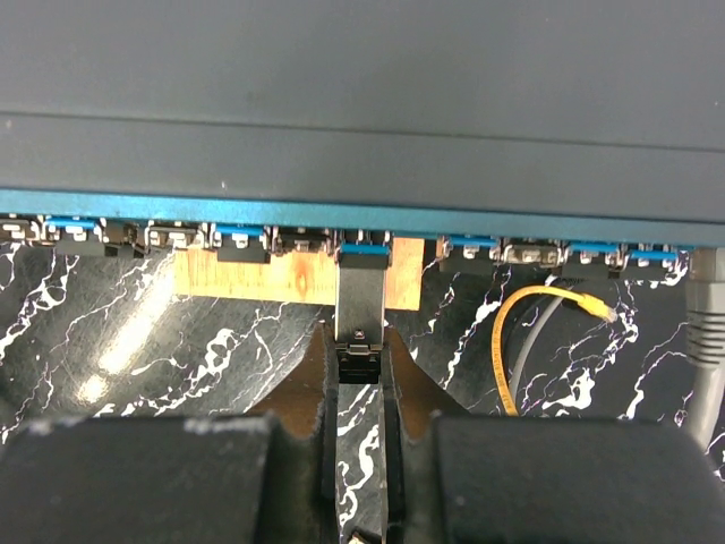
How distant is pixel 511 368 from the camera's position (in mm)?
426

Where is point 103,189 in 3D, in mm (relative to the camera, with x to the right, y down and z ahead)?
(-56, -19, 94)

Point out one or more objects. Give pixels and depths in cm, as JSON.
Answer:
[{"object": "port", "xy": [363, 247], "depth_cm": 10.3}, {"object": "switch", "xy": [340, 113], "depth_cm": 9.4}]

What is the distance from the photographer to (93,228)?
10.2 centimetres

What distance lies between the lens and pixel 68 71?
0.092 meters

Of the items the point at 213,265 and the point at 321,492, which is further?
the point at 213,265

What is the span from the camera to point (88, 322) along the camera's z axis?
400mm

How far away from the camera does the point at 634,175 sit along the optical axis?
0.316 feet

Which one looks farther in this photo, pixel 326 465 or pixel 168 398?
pixel 168 398

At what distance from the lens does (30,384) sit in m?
0.398

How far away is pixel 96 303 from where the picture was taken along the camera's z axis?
40.0 cm

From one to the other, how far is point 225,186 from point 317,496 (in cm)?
6.3

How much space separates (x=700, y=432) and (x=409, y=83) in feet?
0.398

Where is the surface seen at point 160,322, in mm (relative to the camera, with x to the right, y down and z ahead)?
(-189, 42, 404)

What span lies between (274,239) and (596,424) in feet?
0.270

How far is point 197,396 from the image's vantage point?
40.8 centimetres

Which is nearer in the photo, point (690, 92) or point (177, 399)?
point (690, 92)

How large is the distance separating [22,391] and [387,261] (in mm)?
444
